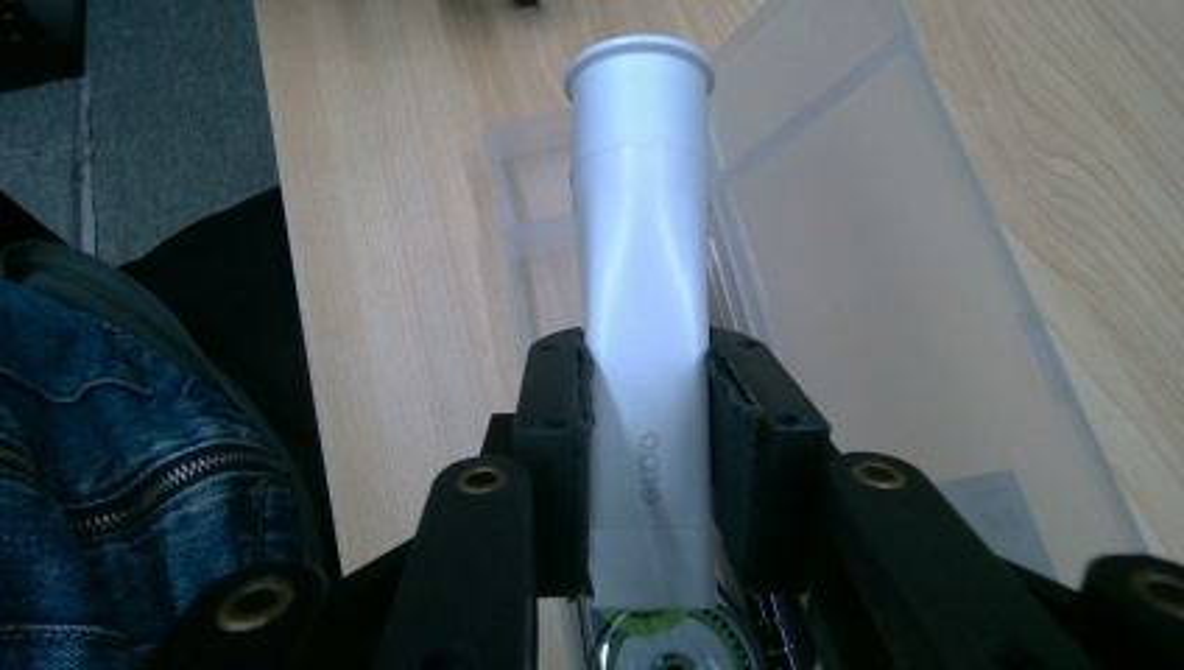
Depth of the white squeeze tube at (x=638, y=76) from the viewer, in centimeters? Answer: About 9.7 cm from the camera.
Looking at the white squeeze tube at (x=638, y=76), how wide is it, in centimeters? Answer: About 1.8 cm, judging by the image.
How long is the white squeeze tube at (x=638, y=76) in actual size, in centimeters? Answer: It's 8.7 cm long.
